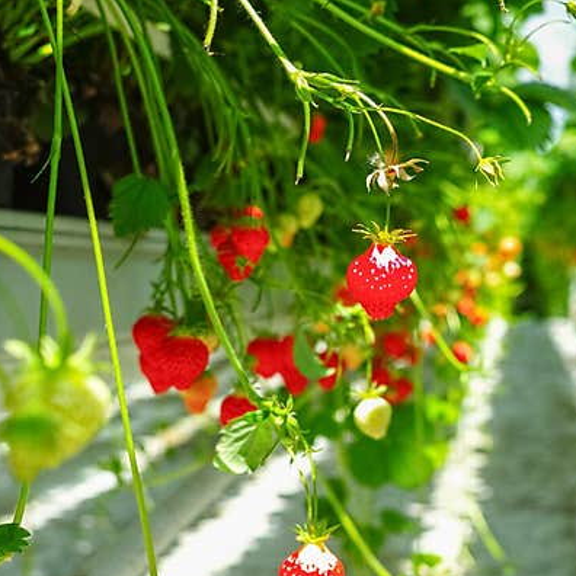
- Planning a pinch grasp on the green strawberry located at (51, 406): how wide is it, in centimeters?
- The green strawberry located at (51, 406) measures 2.1 centimeters across.
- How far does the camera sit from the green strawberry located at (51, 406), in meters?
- The camera is separated from the green strawberry located at (51, 406) by 0.318 meters.
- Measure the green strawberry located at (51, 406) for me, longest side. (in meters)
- The maximum extent of the green strawberry located at (51, 406) is roughly 0.033 meters.
